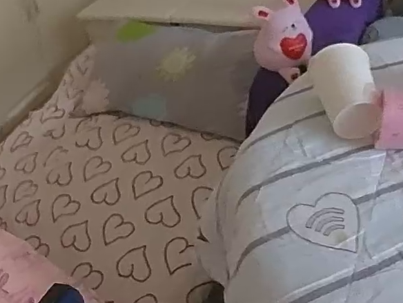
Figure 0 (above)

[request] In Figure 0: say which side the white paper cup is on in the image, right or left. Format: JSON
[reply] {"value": "right"}
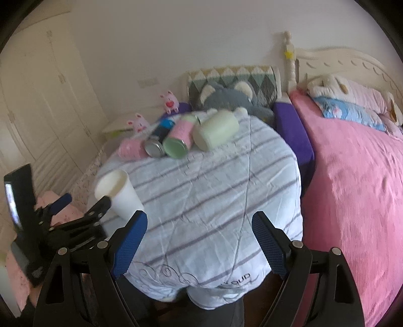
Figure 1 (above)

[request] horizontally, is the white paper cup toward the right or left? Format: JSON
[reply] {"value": "left"}
